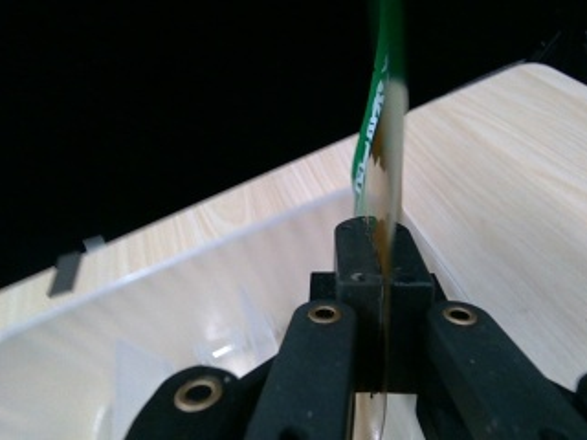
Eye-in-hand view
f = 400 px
> Which is the closer of the two, the spot at pixel (116, 294) or the spot at pixel (274, 301)?
The spot at pixel (116, 294).
> Give me the depth of the spot at pixel (87, 228). A rough figure will do. Spell it out.
Thirty-seven inches.
> Can you tell me which is farther away, the spot at pixel (202, 193) or the spot at pixel (446, 118)?
The spot at pixel (202, 193).
> Give the depth of the spot at pixel (509, 19) relative to the camera. A rough figure will do. Spell it out.
Thirty-nine inches.
> What's the depth of the spot at pixel (494, 301) in this frame? A rough figure will do. Spell it out.
Ten inches.
